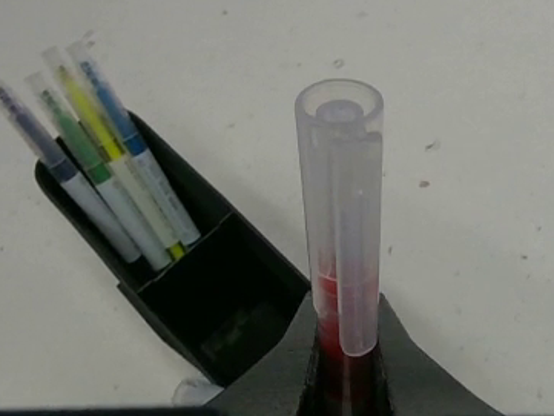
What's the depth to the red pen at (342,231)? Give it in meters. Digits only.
0.08
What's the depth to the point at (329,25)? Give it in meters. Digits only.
0.42
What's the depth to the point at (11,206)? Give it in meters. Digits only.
0.39
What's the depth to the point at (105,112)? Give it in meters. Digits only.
0.27
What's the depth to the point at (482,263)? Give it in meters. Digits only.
0.32
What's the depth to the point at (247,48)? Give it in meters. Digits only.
0.43
